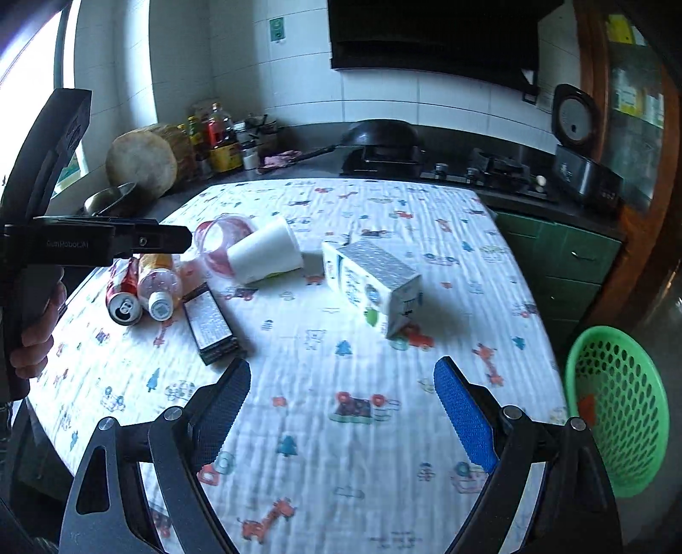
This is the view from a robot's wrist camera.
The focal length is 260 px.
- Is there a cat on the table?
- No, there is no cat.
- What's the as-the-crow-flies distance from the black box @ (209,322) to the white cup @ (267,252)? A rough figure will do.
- roughly 11 centimetres
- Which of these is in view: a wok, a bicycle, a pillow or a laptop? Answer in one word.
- Wok
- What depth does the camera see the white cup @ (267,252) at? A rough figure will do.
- roughly 31 centimetres
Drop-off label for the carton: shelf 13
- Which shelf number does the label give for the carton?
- The label gives shelf 13 for the carton.
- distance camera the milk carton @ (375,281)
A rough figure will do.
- roughly 23 centimetres
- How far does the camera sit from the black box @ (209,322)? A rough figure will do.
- roughly 26 centimetres
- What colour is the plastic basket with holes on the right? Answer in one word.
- Green
